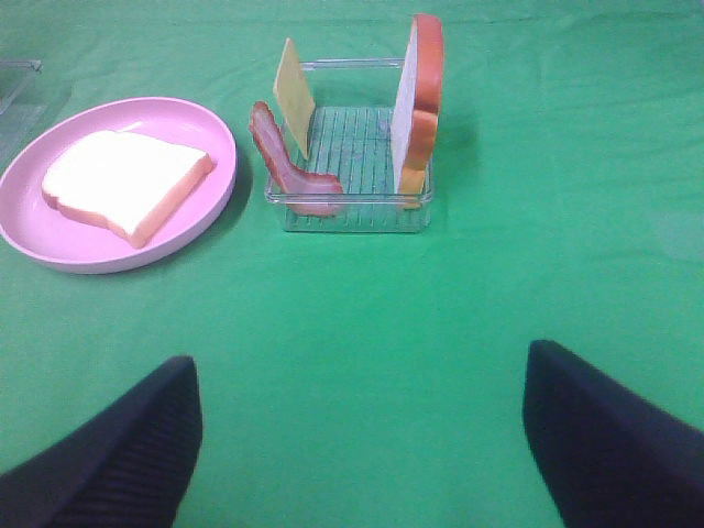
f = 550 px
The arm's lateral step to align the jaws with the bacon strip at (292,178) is 4.8cm to the left.
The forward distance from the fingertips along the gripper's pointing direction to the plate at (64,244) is 34.4cm.
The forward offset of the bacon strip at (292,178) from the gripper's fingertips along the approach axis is 36.0cm.
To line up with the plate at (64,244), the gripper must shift left.
